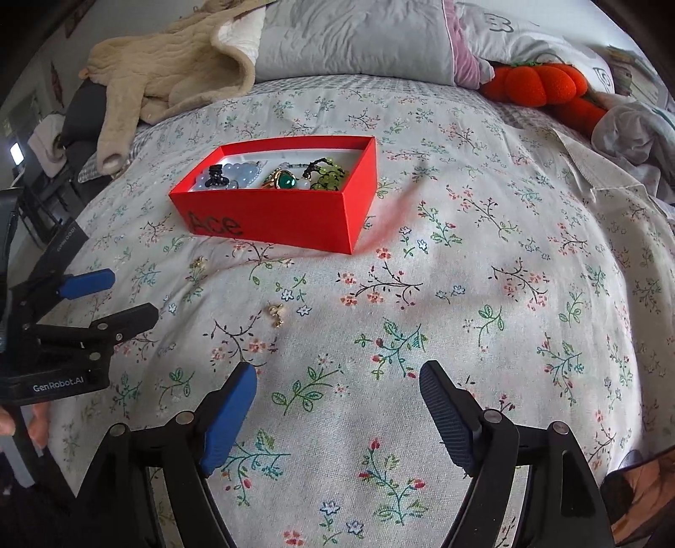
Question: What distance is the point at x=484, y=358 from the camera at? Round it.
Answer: Around 14 centimeters.

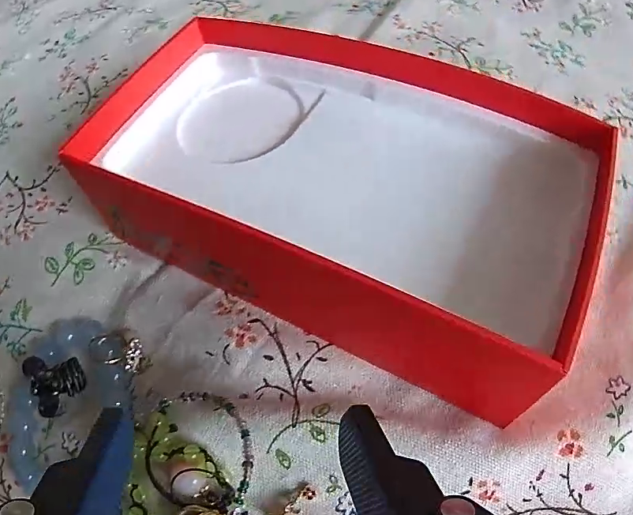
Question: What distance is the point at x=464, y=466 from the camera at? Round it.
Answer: Around 14 centimeters.

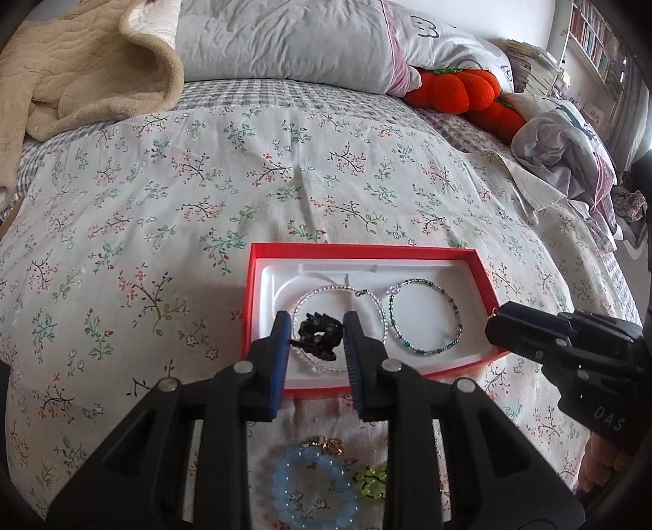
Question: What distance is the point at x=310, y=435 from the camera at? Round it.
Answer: Around 14 centimeters.

